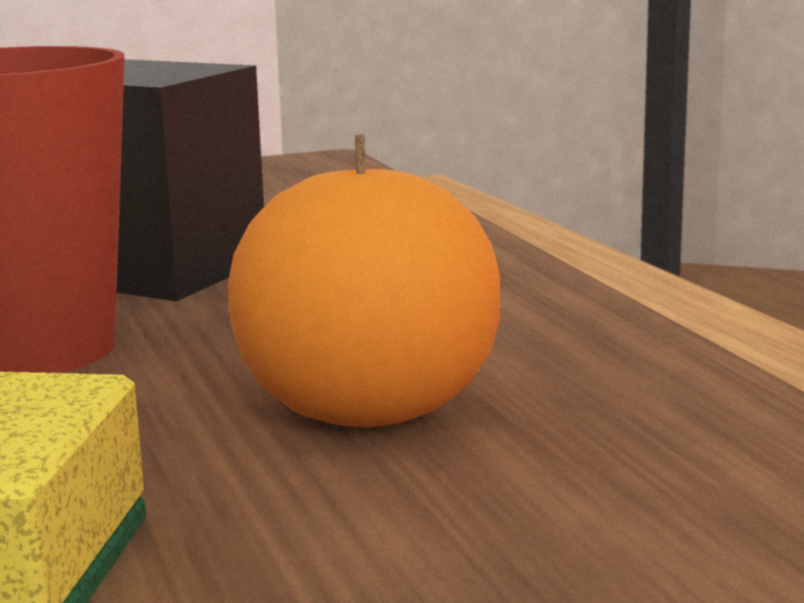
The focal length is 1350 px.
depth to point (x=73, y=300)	40.9cm
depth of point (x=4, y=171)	38.5cm
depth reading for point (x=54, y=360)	41.3cm
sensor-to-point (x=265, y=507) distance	32.2cm
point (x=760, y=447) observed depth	34.9cm
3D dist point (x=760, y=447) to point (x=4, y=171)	22.2cm
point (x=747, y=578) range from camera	28.5cm
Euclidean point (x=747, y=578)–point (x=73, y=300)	22.0cm
